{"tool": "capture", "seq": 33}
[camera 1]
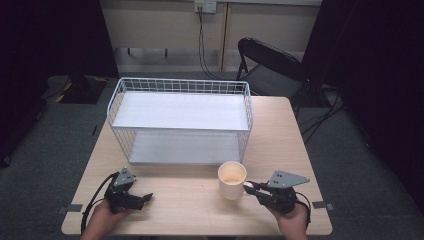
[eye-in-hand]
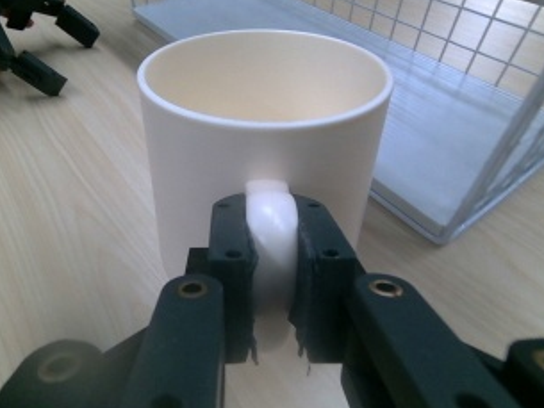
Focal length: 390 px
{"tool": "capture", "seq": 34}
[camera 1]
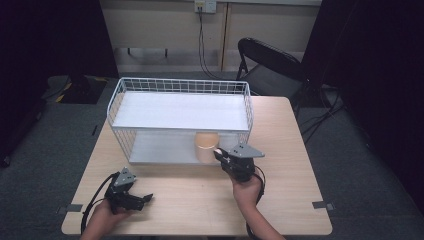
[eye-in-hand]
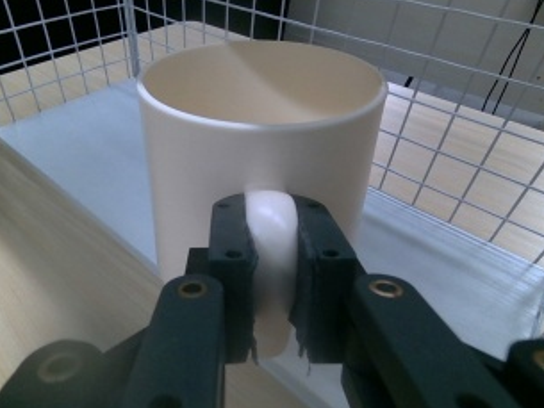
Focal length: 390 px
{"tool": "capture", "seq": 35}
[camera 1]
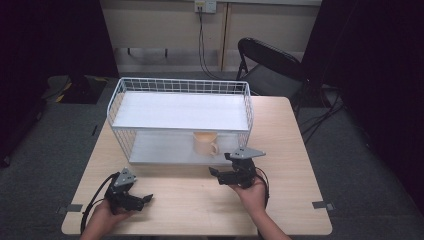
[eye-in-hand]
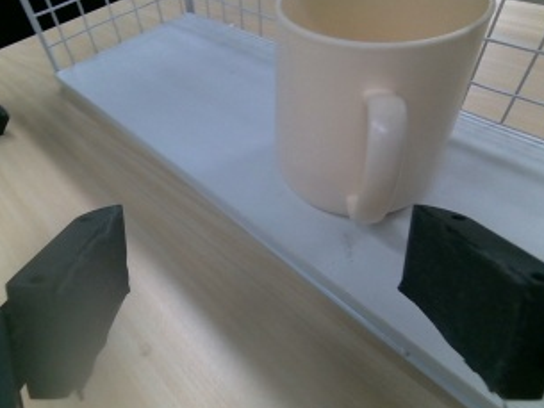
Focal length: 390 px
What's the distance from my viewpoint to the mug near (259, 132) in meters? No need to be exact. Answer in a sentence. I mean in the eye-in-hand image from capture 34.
The picture puts the mug near (259, 132) at a depth of 0.09 m.
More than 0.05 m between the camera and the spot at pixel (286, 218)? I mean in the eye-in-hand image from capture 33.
yes
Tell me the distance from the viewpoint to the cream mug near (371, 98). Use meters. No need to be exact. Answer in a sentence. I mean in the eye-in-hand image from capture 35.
The depth at the cream mug near (371, 98) is 0.15 m.
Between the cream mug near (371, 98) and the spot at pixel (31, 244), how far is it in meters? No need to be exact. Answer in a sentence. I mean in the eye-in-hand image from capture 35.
The distance of the spot at pixel (31, 244) from the cream mug near (371, 98) is about 0.20 m.
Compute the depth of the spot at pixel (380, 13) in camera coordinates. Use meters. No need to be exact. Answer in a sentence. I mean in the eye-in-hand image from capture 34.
The spot at pixel (380, 13) lies at roughly 1.93 m from the camera.
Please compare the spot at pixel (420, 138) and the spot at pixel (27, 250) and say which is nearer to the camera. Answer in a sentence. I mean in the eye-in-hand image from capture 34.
Looking at the spot at pixel (420, 138) and the spot at pixel (27, 250), the camera sits closer to the spot at pixel (27, 250).
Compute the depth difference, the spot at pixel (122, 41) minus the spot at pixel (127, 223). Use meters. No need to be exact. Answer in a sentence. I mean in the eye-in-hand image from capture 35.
Subtracting the depth of the spot at pixel (127, 223) from that of the spot at pixel (122, 41) gives 0.16 m.
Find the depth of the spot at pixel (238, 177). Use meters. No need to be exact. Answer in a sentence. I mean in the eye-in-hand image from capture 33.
The picture puts the spot at pixel (238, 177) at a depth of 0.10 m.
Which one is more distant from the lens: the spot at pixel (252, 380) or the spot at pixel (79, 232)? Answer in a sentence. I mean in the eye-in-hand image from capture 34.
Between the spot at pixel (252, 380) and the spot at pixel (79, 232), the more distant from the lens is the spot at pixel (79, 232).
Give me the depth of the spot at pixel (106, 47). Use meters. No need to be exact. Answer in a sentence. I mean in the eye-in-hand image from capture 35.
The camera is separated from the spot at pixel (106, 47) by 0.38 m.
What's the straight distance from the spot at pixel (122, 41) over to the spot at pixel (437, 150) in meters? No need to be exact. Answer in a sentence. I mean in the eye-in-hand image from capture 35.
As the crow flies, the spot at pixel (122, 41) to the spot at pixel (437, 150) is 0.33 m.
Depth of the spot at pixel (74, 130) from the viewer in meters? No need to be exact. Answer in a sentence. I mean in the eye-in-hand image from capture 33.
The range from the camera to the spot at pixel (74, 130) is 0.29 m.
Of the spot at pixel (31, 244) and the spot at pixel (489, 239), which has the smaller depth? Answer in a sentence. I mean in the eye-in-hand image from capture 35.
In the depth comparison of the spot at pixel (31, 244) and the spot at pixel (489, 239), the closer one is the spot at pixel (489, 239).
